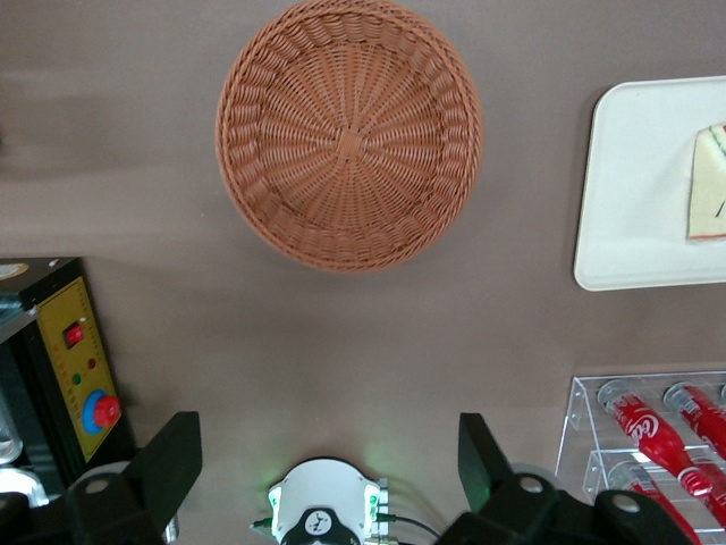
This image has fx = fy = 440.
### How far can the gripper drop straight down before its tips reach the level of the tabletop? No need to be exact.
427 millimetres

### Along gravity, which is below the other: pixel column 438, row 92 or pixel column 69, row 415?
pixel column 438, row 92

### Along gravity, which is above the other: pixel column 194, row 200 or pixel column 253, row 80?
pixel column 253, row 80

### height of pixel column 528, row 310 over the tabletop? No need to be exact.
0 millimetres

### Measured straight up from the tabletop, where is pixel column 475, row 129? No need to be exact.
61 millimetres

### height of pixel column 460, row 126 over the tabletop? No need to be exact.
49 millimetres

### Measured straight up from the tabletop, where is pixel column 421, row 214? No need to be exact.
28 millimetres

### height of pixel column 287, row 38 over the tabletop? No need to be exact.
42 millimetres

